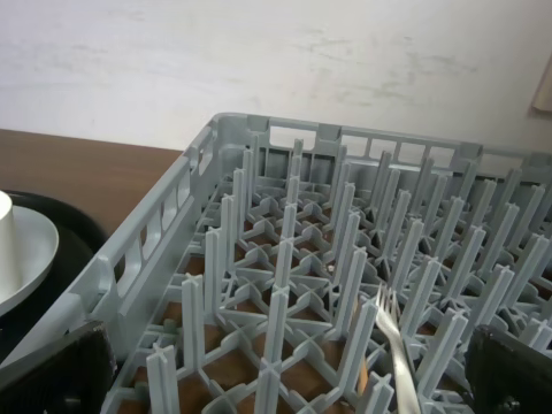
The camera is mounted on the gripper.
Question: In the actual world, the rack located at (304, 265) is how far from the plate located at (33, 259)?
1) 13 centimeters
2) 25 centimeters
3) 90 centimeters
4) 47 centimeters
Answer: 2

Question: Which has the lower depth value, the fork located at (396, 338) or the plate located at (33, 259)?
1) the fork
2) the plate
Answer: 1

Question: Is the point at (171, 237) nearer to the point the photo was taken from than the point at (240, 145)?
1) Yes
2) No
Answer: 1

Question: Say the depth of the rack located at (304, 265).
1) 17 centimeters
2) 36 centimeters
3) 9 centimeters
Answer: 2

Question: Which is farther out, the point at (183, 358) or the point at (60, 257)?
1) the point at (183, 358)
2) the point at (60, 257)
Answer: 2

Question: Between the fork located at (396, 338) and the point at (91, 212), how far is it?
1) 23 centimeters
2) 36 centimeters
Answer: 2

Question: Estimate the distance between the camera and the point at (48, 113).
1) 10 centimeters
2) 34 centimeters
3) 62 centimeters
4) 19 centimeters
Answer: 3

